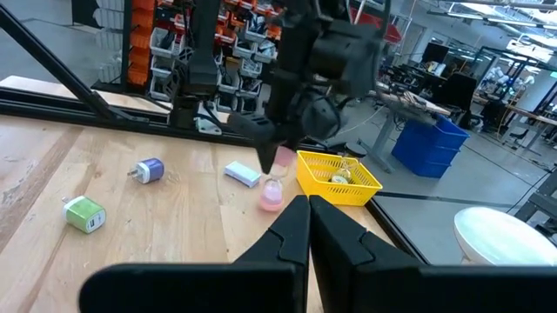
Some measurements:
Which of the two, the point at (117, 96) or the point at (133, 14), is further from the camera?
The point at (133, 14) is further.
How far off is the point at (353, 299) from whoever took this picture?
The depth is 0.2 ft.
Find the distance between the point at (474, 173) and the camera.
Maybe 12.0 ft.
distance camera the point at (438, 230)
It's about 7.1 ft away.
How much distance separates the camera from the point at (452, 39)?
The camera is 14.8 ft from the point at (452, 39).
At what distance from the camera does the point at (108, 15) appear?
That's 7.2 ft.
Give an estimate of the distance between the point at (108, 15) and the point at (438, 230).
About 10.1 ft apart.
